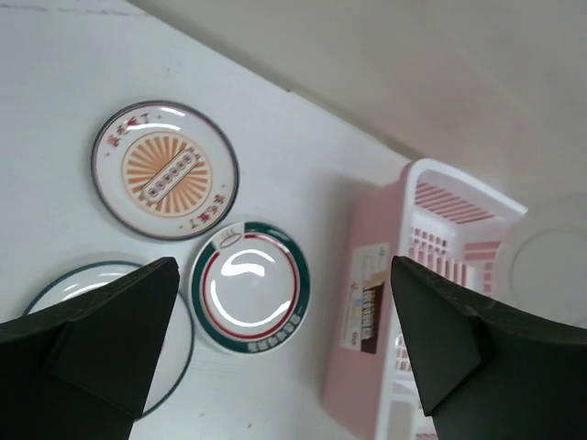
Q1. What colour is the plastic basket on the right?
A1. Pale pink

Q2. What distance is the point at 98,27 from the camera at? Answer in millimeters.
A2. 435

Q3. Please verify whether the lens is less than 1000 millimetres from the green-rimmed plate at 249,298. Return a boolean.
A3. true

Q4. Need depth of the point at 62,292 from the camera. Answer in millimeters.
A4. 378

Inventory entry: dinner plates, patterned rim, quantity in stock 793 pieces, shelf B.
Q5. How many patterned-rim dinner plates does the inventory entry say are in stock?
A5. The entry lists 793 pieces in stock.

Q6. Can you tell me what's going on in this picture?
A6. Two dark gripper fingers hover over a white surface holding three round plates and a pink plastic basket with a label on its side.

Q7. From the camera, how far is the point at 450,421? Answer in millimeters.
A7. 94

